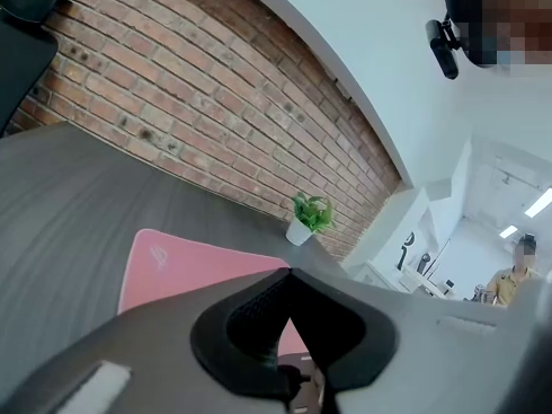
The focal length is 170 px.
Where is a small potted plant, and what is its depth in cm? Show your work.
Location: (313, 213)
Opposite edges: (307, 238), (315, 197)
Apparent size = √((315 - 307)² + (238 - 197)²) = 42 px
True size ≈ 16.7 cm
Depth = focal length · true size / apparent size = 170 · 16.7 / 42 = 67.6 cm
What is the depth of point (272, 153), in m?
0.688
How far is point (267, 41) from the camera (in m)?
0.492
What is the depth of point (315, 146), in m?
0.768
